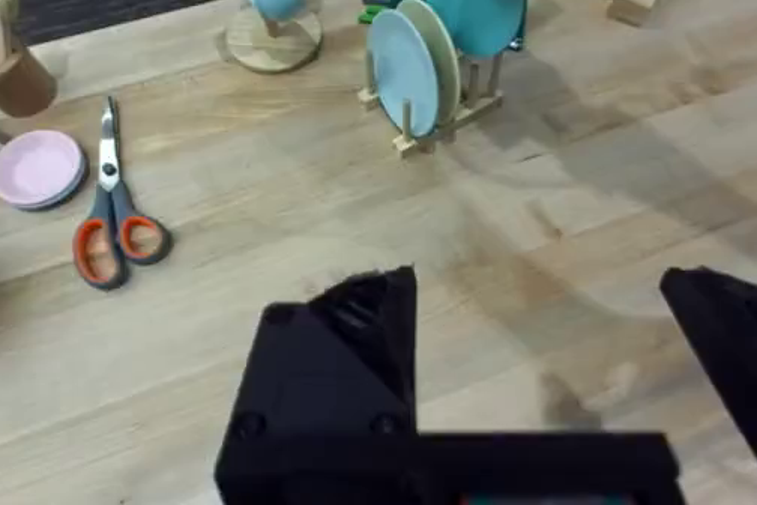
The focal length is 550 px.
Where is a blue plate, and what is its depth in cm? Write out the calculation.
Position in the image: (406, 75)
Endpoints: (391, 10), (417, 135)
Size in the image = √((417 - 391)² + (135 - 10)²) = 128 px
Actual size ≈ 11.0 cm
Distance from the camera = focal length · actual size / size in the image = 550 · 11.0 / 128 = 47.3 cm
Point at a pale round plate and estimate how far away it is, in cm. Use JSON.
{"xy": [415, 8], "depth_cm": 46.4}
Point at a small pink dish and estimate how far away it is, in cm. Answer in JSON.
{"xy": [38, 164], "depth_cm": 51.3}
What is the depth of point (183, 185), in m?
0.520
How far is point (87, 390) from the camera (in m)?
0.440
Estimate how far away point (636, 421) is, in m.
0.442
